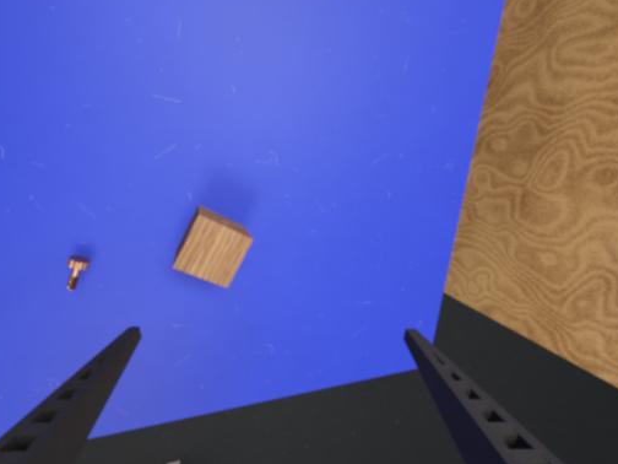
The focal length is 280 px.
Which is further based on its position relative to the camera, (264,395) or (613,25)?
(613,25)

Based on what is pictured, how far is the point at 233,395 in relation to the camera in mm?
291

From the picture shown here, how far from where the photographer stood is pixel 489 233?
56.2 cm

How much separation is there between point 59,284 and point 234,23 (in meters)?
0.24

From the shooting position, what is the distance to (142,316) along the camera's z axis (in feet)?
0.77

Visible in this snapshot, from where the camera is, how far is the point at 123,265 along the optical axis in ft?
0.72

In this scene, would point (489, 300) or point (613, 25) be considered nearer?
point (613, 25)

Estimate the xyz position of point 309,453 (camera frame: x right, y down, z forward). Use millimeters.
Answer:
(-7, 1232, 1525)

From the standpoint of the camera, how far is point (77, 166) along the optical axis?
192 millimetres

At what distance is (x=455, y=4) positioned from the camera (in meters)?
0.28

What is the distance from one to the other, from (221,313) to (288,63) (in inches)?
9.00

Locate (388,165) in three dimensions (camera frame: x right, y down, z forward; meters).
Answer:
(0.076, -0.066, 0.292)

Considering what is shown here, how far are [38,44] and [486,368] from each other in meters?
2.39

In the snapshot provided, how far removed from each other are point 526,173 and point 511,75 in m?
0.17

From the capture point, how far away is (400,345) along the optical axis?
1.197 ft

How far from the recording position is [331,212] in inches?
11.07
